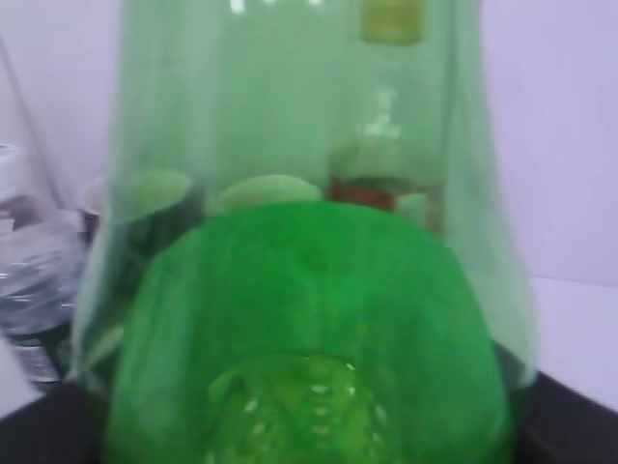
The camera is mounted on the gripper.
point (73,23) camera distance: 39.2 cm
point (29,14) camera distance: 39.9 cm
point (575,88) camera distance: 31.8 cm
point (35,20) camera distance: 40.1 cm
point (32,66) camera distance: 42.9 cm
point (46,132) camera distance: 47.0 cm
